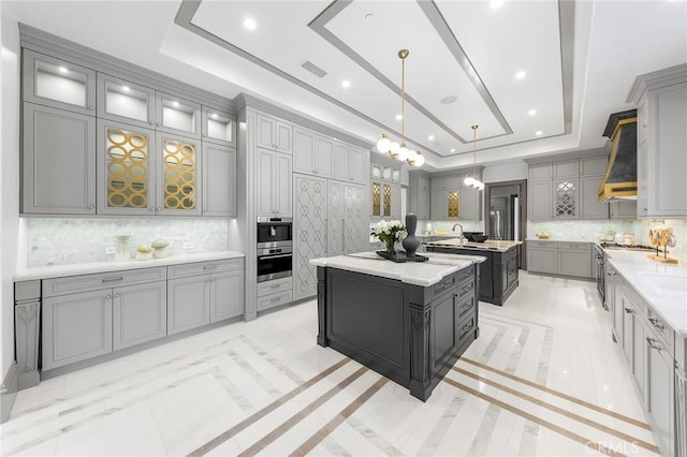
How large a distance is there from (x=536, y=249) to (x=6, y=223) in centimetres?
844

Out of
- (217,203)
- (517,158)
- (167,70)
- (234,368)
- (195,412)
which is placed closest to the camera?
(195,412)

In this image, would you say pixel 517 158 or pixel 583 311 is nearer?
pixel 583 311

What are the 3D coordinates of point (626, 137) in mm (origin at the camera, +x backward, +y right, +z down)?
(-3691, 3879, -1244)

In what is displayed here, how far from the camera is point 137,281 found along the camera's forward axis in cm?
277

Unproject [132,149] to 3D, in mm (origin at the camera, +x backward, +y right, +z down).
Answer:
(-2947, -2310, -864)

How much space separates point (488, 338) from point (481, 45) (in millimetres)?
3246

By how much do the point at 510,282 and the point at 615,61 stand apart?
3.36 m

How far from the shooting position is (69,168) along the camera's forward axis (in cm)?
258

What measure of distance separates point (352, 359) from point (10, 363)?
2.72 metres

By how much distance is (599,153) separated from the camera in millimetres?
5723

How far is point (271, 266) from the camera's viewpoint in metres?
3.93

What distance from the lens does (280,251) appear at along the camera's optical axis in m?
4.04

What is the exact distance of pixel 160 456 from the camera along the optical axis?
159 cm

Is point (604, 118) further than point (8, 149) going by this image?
Yes

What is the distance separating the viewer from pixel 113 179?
2834 mm

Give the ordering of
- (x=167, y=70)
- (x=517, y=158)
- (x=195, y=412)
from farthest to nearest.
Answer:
(x=517, y=158) → (x=167, y=70) → (x=195, y=412)

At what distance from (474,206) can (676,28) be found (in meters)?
5.60

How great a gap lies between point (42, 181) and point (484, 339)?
4717 millimetres

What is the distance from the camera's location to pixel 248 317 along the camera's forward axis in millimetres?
3646

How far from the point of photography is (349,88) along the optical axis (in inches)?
151

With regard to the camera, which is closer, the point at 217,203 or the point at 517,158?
the point at 217,203

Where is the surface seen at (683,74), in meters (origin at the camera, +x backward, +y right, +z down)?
(-2.60, 3.28, -1.49)
